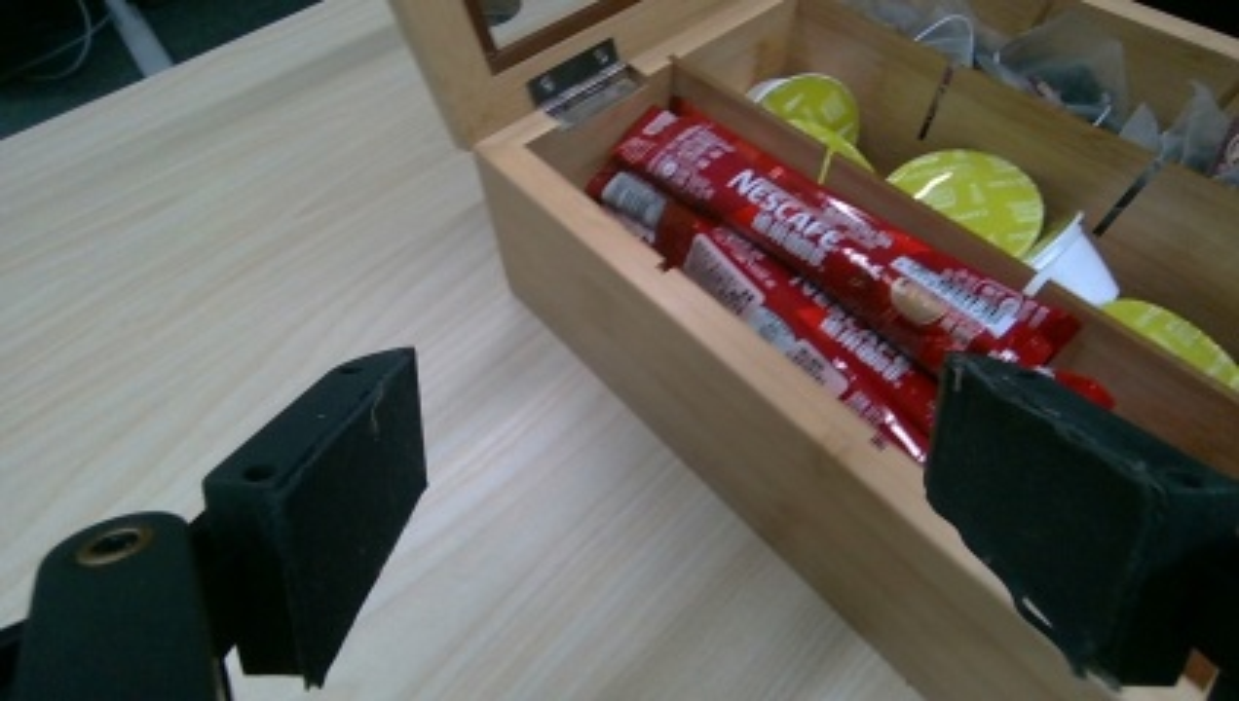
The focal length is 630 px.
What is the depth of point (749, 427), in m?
0.165
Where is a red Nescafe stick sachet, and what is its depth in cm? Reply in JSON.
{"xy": [939, 311], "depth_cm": 14.7}
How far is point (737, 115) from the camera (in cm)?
21.5
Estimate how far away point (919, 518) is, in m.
0.132
